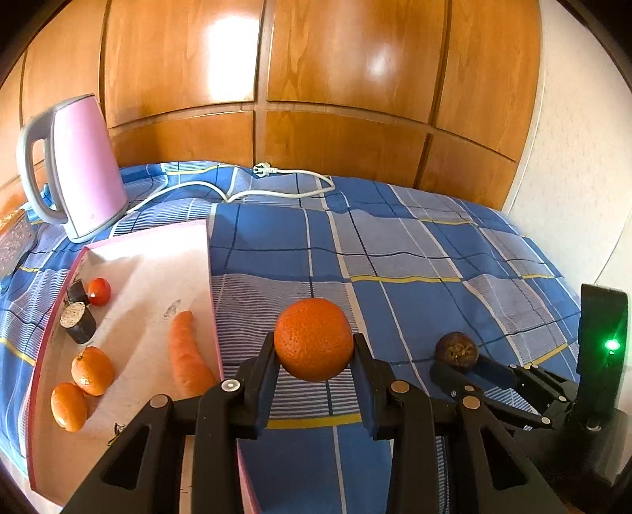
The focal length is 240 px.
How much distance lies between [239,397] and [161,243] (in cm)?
26.1

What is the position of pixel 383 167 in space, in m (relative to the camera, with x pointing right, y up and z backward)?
(0.163, 0.252, -0.512)

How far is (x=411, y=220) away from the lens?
39.6 centimetres

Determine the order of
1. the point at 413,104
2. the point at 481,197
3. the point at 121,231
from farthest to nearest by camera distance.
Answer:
the point at 481,197
the point at 413,104
the point at 121,231

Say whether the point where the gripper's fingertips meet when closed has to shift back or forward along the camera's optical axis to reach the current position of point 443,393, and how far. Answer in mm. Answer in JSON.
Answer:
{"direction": "forward", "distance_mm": 35}

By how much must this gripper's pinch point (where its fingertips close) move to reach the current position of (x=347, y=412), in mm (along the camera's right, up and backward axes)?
(24, -63, -23)

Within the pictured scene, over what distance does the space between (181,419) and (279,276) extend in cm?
20.5

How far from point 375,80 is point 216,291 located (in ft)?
1.626

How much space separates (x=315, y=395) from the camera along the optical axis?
6.39 inches

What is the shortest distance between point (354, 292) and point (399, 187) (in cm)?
37.6

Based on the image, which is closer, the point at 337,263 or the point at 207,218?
the point at 337,263

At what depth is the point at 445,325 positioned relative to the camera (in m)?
0.226

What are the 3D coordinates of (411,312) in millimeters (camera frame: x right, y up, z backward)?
(102, -39, -239)

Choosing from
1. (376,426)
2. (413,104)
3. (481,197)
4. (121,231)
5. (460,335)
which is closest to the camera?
(376,426)

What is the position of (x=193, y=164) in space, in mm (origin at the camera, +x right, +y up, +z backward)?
(-256, 235, -433)

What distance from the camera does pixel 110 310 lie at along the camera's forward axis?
0.599ft

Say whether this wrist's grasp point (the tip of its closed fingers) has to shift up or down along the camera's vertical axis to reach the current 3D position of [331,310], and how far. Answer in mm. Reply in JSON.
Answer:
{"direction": "up", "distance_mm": 19}

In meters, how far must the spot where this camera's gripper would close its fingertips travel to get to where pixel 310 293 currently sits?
0.117

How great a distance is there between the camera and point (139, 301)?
0.657 ft

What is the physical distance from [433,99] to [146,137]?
2.122ft

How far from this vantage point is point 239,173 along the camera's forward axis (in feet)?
1.415

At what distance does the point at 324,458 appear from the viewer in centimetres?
12.7

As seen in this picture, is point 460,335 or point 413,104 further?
point 413,104

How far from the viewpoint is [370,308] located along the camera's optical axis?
0.783ft

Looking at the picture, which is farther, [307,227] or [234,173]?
[234,173]

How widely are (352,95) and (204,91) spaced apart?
30.3 centimetres

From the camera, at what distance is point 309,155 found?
477mm
